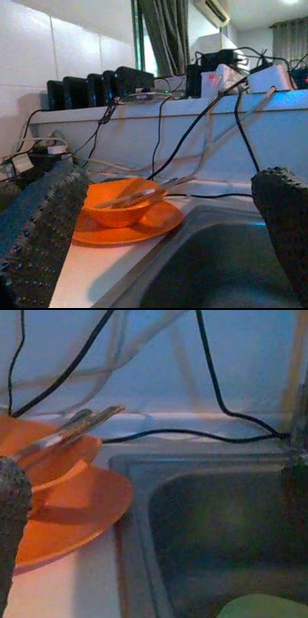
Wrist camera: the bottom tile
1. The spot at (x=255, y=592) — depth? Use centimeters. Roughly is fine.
53cm
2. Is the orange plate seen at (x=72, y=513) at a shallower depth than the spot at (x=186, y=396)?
Yes
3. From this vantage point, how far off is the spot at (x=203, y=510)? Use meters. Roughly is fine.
0.50m
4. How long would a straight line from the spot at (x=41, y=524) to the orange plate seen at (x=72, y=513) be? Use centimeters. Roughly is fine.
3cm
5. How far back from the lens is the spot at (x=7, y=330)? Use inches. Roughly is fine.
19in
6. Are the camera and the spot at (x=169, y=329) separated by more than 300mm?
Yes
